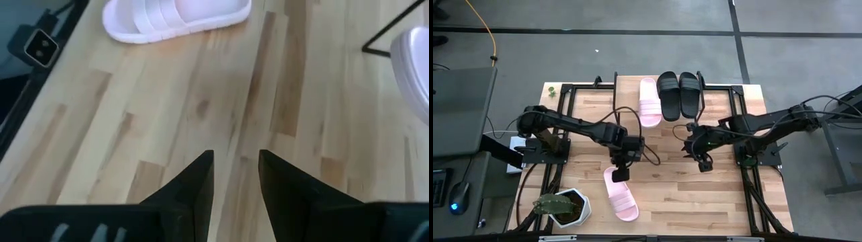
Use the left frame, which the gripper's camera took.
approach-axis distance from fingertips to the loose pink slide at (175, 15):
27 cm.
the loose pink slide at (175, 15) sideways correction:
Left by 8 cm.
